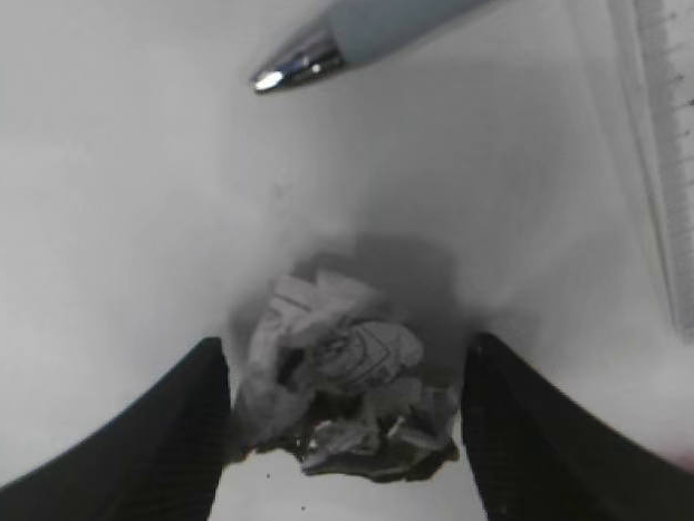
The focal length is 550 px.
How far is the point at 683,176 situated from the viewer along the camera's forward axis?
0.097 m

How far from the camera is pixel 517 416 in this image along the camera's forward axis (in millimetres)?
88

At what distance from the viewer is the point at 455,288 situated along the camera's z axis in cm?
11.5

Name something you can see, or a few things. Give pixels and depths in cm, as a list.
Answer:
- paper wad [344,393]: 10.5 cm
- ruler [670,157]: 9.5 cm

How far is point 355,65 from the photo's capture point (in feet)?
0.283

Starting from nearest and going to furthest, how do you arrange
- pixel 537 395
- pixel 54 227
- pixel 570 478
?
pixel 570 478 → pixel 537 395 → pixel 54 227

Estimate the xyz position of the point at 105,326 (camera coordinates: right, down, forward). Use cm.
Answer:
(-5.5, 1.5, 12.6)

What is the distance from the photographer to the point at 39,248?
11.7 cm

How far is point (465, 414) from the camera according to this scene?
11.7 centimetres

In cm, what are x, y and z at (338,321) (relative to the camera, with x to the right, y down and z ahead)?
(-0.1, 1.0, 8.5)

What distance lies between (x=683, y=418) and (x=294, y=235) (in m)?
0.099

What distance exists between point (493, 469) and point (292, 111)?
2.93 inches

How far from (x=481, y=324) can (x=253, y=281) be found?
0.050 meters

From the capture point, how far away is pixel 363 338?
11.2 cm

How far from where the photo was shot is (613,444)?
77 mm

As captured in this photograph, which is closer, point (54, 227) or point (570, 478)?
point (570, 478)

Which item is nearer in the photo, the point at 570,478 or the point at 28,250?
the point at 570,478

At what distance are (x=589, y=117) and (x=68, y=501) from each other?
0.318 feet
